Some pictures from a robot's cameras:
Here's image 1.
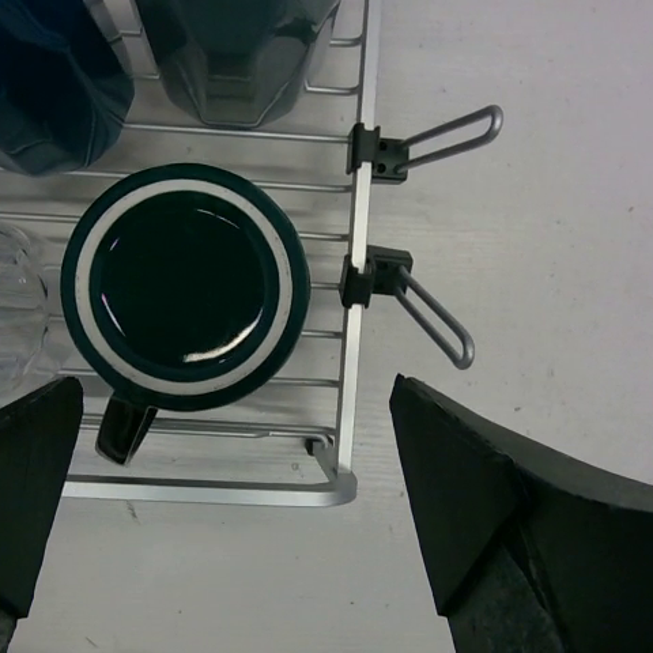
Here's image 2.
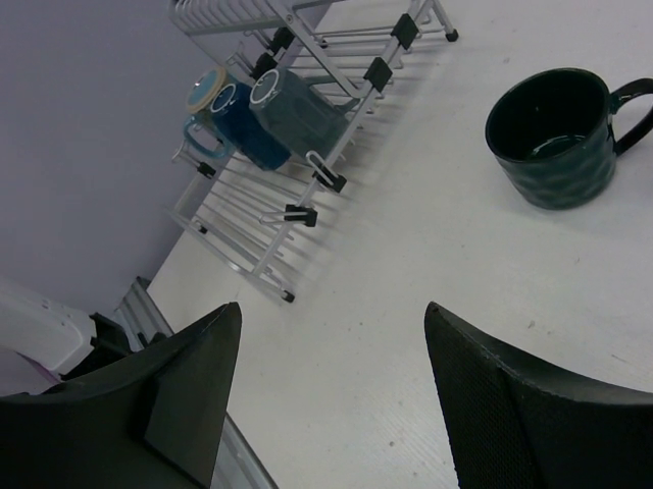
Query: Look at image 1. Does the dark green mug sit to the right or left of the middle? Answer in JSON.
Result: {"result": "left"}
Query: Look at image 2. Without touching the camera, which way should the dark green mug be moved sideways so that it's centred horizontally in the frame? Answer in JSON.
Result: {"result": "left"}
